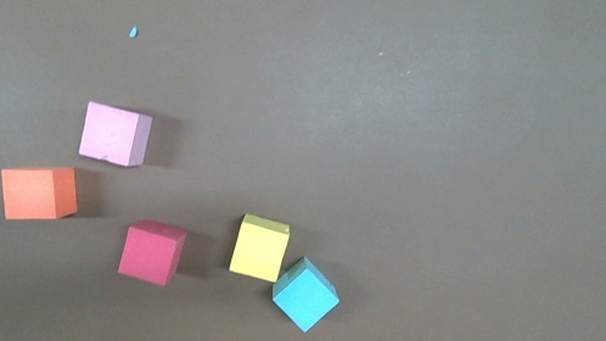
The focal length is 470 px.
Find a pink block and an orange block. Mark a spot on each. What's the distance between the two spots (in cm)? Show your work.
Pink block: at (155, 242), depth ≈ 56.4 cm
Orange block: at (35, 194), depth ≈ 55.5 cm
Offset in the image plane ≈ 15.1 cm
Depth offset = 56.4 - 55.5 = 0.9 cm
Distance = sqrt(offset in the image plane^2 + depth offset^2) = sqrt(15.1^2 + 0.9^2) = 15.1 cm
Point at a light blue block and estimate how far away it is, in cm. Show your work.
Position in the image: (306, 296)
Opposite edges: (286, 273), (324, 316)
Apparent span = sqrt((324 - 286)^2 + (316 - 273)^2) = 57 px
True span ≈ 7.1 cm
Depth = focal length * true span / apparent span = 470 * 7.1 / 57 = 58.5 cm
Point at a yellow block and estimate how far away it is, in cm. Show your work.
Position in the image: (263, 239)
Opposite edges: (237, 242), (284, 254)
Apparent span = sqrt((284 - 237)^2 + (254 - 242)^2) = 49 px
True span ≈ 5.8 cm
Depth = focal length * true span / apparent span = 470 * 5.8 / 49 = 55.6 cm
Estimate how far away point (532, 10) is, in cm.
56.1
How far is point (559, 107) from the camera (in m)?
0.581
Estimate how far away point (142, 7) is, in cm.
57.1
